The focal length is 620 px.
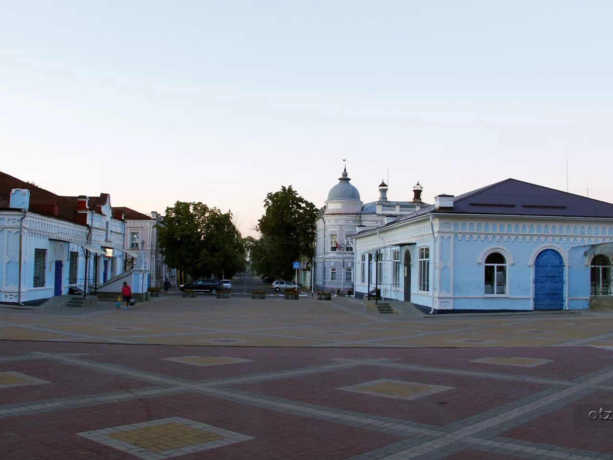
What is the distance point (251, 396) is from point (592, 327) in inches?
730

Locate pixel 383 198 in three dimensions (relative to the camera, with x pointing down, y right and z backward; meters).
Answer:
(-3.35, 8.07, -65.78)

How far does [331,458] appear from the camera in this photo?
270 inches

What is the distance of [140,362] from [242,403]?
4777mm

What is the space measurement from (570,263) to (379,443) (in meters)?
28.0

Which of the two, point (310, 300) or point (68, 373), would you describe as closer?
point (68, 373)

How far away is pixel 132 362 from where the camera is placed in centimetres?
1361

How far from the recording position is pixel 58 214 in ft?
123

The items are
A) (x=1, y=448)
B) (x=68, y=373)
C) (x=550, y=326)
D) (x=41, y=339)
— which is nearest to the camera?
(x=1, y=448)

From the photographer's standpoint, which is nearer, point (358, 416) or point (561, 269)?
point (358, 416)

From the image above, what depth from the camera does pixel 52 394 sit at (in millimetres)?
9759

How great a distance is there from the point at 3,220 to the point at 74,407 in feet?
79.3

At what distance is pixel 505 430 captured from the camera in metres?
8.23

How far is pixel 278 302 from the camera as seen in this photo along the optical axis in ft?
147

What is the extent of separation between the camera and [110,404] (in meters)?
9.21

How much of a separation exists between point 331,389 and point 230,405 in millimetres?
2153

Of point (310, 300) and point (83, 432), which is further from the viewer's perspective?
point (310, 300)

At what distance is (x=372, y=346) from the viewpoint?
58.6 feet

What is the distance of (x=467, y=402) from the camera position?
32.8ft

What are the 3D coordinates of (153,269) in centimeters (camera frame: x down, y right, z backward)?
(465, -1821, -7317)

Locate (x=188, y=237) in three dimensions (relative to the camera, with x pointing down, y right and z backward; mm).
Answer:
(759, -11279, -58857)

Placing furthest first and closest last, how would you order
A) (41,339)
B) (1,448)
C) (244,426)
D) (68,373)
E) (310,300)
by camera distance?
(310,300)
(41,339)
(68,373)
(244,426)
(1,448)

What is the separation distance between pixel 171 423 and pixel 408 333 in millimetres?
15244
